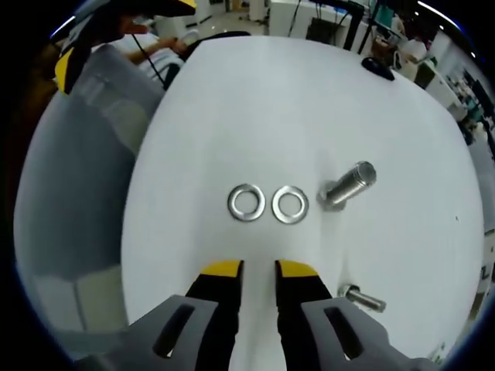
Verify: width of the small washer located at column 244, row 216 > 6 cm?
No.
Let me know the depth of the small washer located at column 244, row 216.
14.8 cm.
